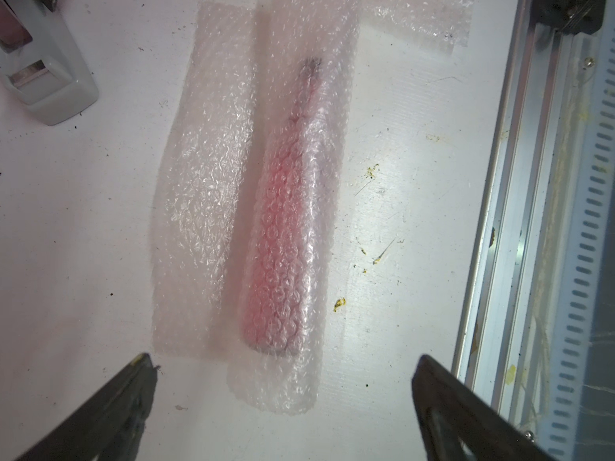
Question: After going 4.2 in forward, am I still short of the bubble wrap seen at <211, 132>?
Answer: yes

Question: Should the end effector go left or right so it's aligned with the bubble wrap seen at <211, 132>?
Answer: left

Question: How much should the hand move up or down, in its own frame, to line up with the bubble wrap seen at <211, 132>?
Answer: up: 1.8 in

